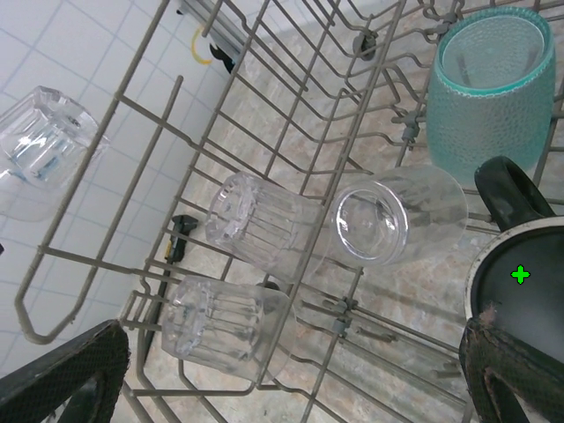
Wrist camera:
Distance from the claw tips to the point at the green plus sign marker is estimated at 112 mm.
